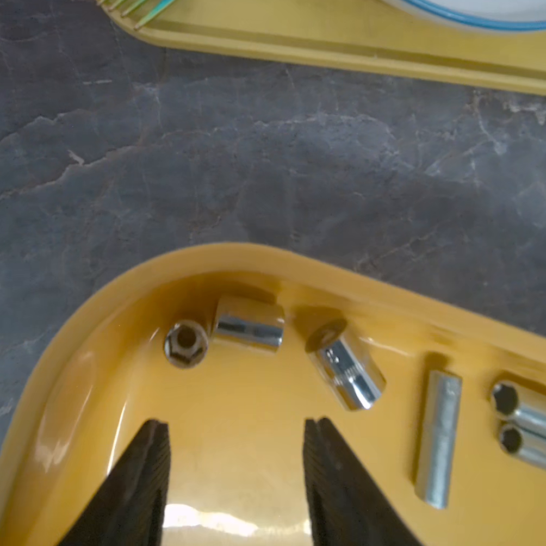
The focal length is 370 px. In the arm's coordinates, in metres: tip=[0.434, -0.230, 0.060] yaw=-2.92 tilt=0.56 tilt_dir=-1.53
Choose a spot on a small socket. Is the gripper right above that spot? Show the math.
Small socket: pixel (186, 345)
Going straight down, the gripper lands at: (222, 376)
Error right in the image ~ -0.014 m
Error up in the image ~ 0.015 m
Image right, in the arm's axes = (cos(yaw), sin(yaw)) = (cos(-2.92), sin(-2.92)) = (-0.976, -0.220)
Image up, in the arm's axes = (-sin(yaw), cos(yaw)) = (0.220, -0.976)
Move = error right * image right + error up * image up = -0.014 * (-0.976, -0.220) + 0.015 * (0.220, -0.976) = (0.017, -0.012) m
Goal = tip + move = (0.434, -0.230) + (0.017, -0.012) = (0.451, -0.242) m
Distance to move = sqrt(0.017**2 + (-0.012)**2) = 0.021 m
Lined up (within 0.02 m)? 0.021 >= 0.02, so no
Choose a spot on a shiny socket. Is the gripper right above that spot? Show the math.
Shiny socket: pixel (338, 352)
Going straight down, the gripper lands at: (222, 376)
Error right in the image ~ 0.040 m
Error up in the image ~ 0.012 m
Image right, in the arm's axes = (cos(yaw), sin(yaw)) = (cos(-2.92), sin(-2.92)) = (-0.976, -0.220)
Image up, in the arm's axes = (-sin(yaw), cos(yaw)) = (0.220, -0.976)
Move = error right * image right + error up * image up = 0.040 * (-0.976, -0.220) + 0.012 * (0.220, -0.976) = (-0.036, -0.021) m
Goal = tip + move = (0.434, -0.230) + (-0.036, -0.021) = (0.398, -0.251) m
Distance to move = sqrt((-0.036)**2 + (-0.021)**2) = 0.042 m
Lined up (within 0.02 m)? 0.042 >= 0.02, so no
